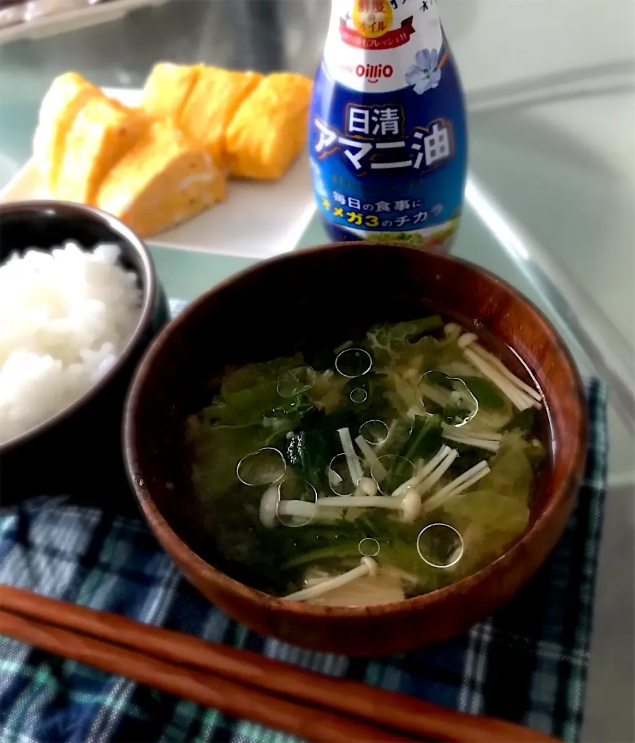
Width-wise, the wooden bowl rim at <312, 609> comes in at 0.106 m.
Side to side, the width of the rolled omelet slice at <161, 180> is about 0.036 m.
